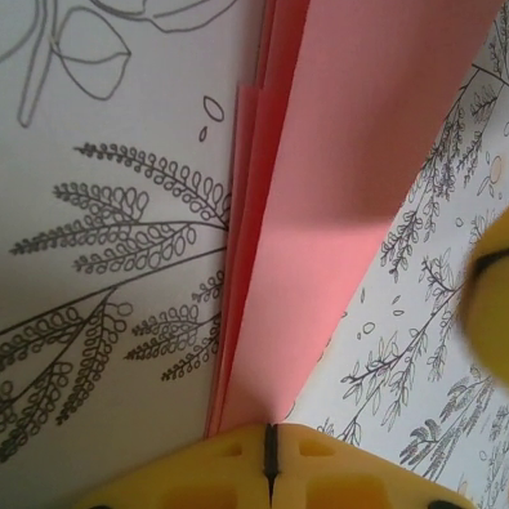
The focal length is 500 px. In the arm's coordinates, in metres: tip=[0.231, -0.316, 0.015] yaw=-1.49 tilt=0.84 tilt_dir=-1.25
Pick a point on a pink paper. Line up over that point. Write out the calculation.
Pink paper: at (397, 26)
Where the gripper would land: (256, 441)
Error right in the picture ≈ 0.021 m
Error up in the picture ≈ 0.074 m
Picture right, in the arm's axes = (cos(yaw), sin(yaw)) = (cos(-1.49), sin(-1.49)) = (0.081, -0.997)
Picture up, in the arm's axes = (-sin(yaw), cos(yaw)) = (0.997, 0.081)
Move = error right · picture right + error up · picture up = 0.021 · (0.081, -0.997) + 0.074 · (0.997, 0.081) = (0.075, -0.015) m
Goal = tip + move = (0.231, -0.316) + (0.075, -0.015) = (0.306, -0.331) m
Distance to move = √(0.075² + (-0.015)²) = 0.076 m
Already lined up (within 0.02 m)? 0.076 ≥ 0.02, so no
